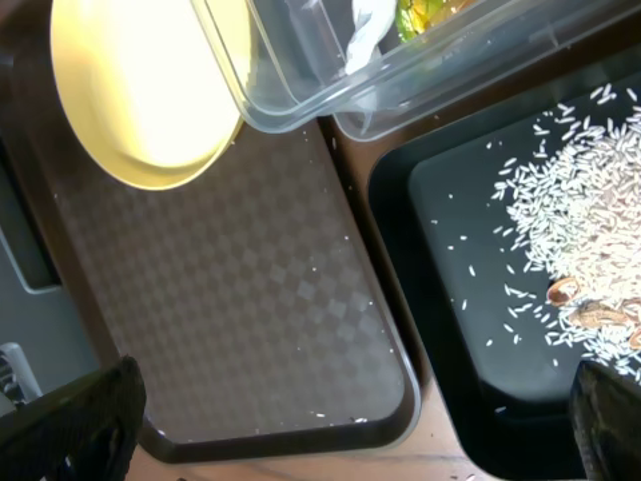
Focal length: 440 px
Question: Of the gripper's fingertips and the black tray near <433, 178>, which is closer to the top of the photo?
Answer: The black tray near <433, 178>

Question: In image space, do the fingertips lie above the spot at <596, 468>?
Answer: Yes

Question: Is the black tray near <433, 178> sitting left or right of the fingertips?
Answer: Right

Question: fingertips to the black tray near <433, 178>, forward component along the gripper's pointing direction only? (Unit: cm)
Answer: 16.6 cm

